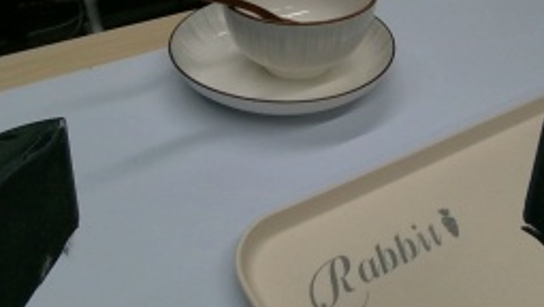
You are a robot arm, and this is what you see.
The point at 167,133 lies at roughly 331 mm from the camera.
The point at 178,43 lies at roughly 374 mm from the camera.
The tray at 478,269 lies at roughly 245 mm from the camera.
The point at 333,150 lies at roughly 318 mm from the camera.
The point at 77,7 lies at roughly 1844 mm from the camera.
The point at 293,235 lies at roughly 262 mm from the camera.
